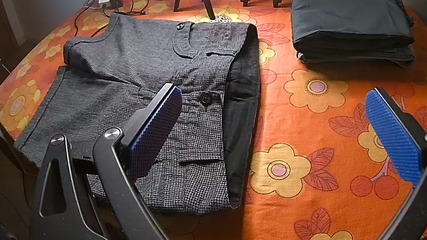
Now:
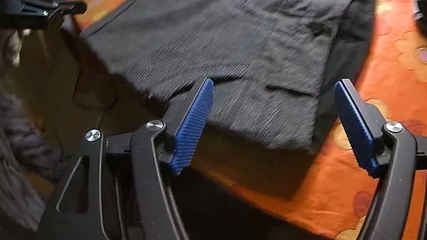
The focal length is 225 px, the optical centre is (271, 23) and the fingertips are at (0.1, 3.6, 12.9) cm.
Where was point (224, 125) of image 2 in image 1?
[158, 204]
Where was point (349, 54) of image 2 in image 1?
[242, 113]
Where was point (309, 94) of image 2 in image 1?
[215, 160]
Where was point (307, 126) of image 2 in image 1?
[222, 187]
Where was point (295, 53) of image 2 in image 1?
[194, 127]
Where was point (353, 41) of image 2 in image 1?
[242, 99]
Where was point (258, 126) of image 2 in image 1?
[184, 198]
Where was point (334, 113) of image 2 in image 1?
[244, 168]
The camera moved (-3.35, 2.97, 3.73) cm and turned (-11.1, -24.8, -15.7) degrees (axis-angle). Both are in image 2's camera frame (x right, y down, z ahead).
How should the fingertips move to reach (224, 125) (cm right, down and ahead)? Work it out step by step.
Match in image 1: (158, 204)
Lens distortion: too large to triangulate
Depth ≈ 18.2 cm
Right of the camera ≈ -4.1 cm
Down from the camera ≈ 9.0 cm
Offset = (right, down, depth) − fingertips = (-4.1, 9.0, 18.2) − (0.1, 3.6, 12.9) = (-4.2, 5.4, 5.3) cm
If I closed now, would that point be between the fingertips? no
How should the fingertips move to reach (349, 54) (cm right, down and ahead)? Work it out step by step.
Match in image 1: (242, 113)
Lens distortion: too large to triangulate
Depth ≈ 27.2 cm
Right of the camera ≈ 9.9 cm
Down from the camera ≈ 4.0 cm
Offset = (right, down, depth) − fingertips = (9.9, 4.0, 27.2) − (0.1, 3.6, 12.9) = (9.8, 0.4, 14.3) cm
If I closed now, would that point be between the fingertips? no
